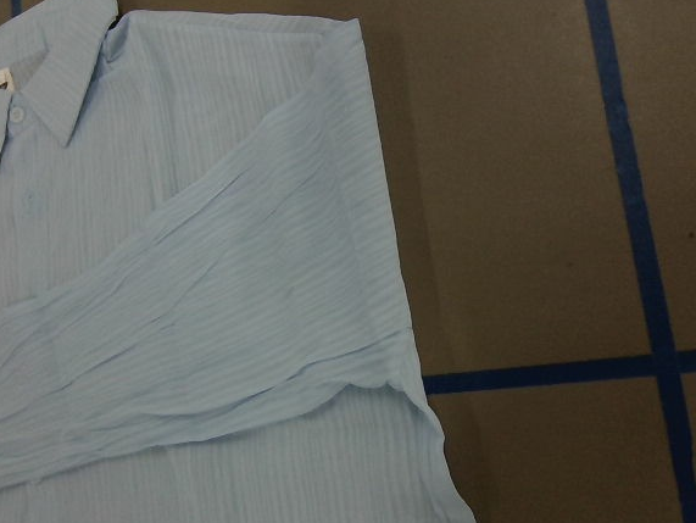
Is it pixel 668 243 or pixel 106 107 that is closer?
pixel 668 243

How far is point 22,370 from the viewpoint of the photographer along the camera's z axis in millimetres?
382

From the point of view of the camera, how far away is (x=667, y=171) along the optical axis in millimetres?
269

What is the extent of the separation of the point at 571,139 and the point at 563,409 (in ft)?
0.44

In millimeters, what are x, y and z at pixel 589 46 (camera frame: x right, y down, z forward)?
(124, -110, 287)

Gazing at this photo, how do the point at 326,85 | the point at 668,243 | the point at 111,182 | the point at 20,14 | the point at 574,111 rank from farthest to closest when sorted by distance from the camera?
the point at 20,14 → the point at 111,182 → the point at 326,85 → the point at 574,111 → the point at 668,243

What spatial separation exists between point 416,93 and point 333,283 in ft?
0.38

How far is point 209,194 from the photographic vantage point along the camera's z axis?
1.155 ft

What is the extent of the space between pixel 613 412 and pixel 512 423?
0.05 metres

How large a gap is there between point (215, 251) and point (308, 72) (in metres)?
0.12

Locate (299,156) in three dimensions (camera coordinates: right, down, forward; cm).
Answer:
(-2.9, -6.2, 33.2)

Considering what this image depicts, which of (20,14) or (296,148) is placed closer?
(296,148)

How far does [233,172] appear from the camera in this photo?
0.35 metres

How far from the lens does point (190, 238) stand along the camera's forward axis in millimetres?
352

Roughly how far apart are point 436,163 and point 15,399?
319 mm

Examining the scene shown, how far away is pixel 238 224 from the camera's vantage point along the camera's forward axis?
0.34m

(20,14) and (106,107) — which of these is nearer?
(106,107)

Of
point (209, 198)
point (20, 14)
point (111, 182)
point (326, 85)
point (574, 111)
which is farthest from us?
point (20, 14)

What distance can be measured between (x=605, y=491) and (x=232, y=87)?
30.6 centimetres

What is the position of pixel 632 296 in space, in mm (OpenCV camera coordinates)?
(135, 17, 268)

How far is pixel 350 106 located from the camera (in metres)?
0.31

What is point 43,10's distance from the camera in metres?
0.42

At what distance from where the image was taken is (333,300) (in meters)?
0.31
